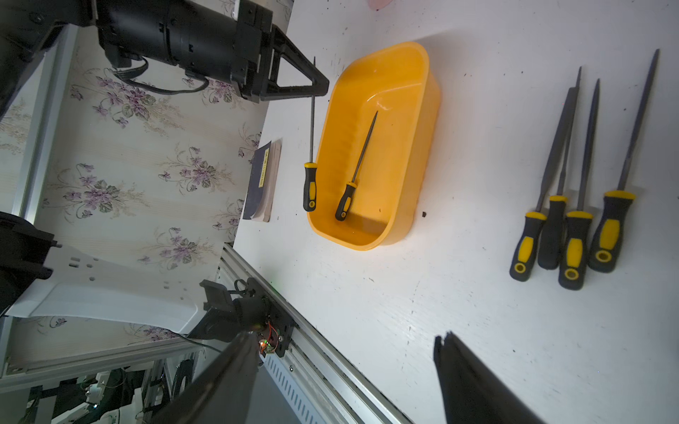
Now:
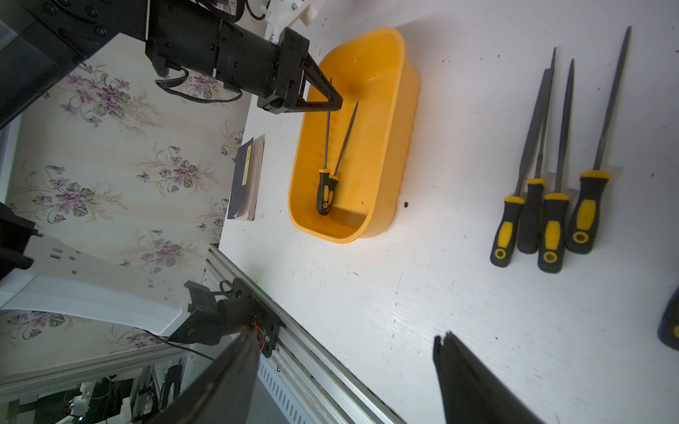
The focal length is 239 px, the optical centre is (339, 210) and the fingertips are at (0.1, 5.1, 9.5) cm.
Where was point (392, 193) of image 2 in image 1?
[410, 202]
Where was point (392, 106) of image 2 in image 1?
[415, 118]
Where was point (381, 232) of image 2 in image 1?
[398, 240]
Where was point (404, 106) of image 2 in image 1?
[426, 119]
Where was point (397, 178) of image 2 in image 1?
[416, 188]
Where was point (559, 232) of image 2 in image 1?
[581, 250]
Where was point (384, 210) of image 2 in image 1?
[402, 219]
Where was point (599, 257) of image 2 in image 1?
[622, 276]
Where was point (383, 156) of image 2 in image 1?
[405, 168]
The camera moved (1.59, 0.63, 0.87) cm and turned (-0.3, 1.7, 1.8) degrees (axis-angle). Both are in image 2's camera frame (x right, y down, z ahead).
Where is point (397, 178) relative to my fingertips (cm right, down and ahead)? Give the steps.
In image 1: (416, 188)
Lens distortion: small
With the camera's turn undone = (416, 188) rotated by (0.3, -1.7, -1.8) degrees = (408, 185)
Parallax in x = 408 - 397 = 11 px
Pixels from centre = 408 - 339 = 69 px
Depth = (focal length * move right - pixels from centre * move ahead) / parallax = (239 * 1.59 - 69 * 0.87) / 11 = (380.01 - 60.03) / 11 = 319.98 / 11 = 29.1 cm
Right of the camera ≈ 7.1 cm
Down from the camera ≈ -3.7 cm
Offset = (right, down, depth) - fingertips = (7.1, -3.7, 29.1) - (0.1, 5.1, 9.5) = (7.0, -8.8, 19.6) cm
If I closed now, would that point be between the fingertips? no
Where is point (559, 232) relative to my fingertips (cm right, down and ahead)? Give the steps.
In image 1: (581, 250)
Lens distortion: small
With the camera's turn undone = (581, 250) rotated by (0.3, -1.7, -1.8) degrees = (568, 240)
Parallax in x = 568 - 559 = 9 px, too small to triangulate
Depth by eye ≈ 19.1 cm
Right of the camera ≈ 17.6 cm
Down from the camera ≈ 1.6 cm
Offset = (right, down, depth) - fingertips = (17.6, 1.6, 19.1) - (0.1, 5.1, 9.5) = (17.5, -3.5, 9.6) cm
If I closed now, would that point be between the fingertips? no
